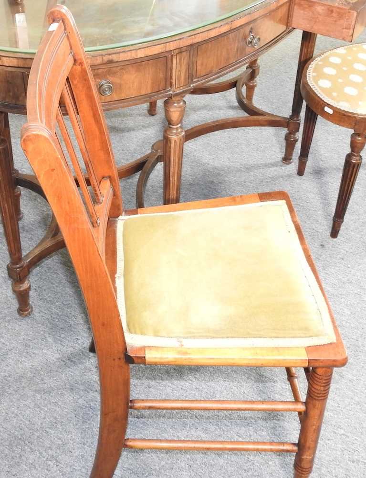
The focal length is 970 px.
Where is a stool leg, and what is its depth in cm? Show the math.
Pixel: (306, 139)
Edges: (300, 175), (310, 108)
Size in pixels = √((310 − 300)² + (175 − 108)²) = 68 px
Physical size ≈ 21.2 cm
Distance from the camera = focal length × physical size ÷ size in pixels = 970 × 21.2 ÷ 68 = 302.4 cm
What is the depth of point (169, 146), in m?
2.311
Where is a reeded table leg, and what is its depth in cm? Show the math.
Pixel: (297, 95)
Edges: (287, 163), (308, 32)
Size in pixels = √((308 − 287)² + (163 − 32)²) = 133 px
Physical size ≈ 40.7 cm
Distance from the camera = focal length × physical size ÷ size in pixels = 970 × 40.7 ÷ 133 = 296.8 cm
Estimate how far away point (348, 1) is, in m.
2.523
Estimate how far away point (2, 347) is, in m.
2.474
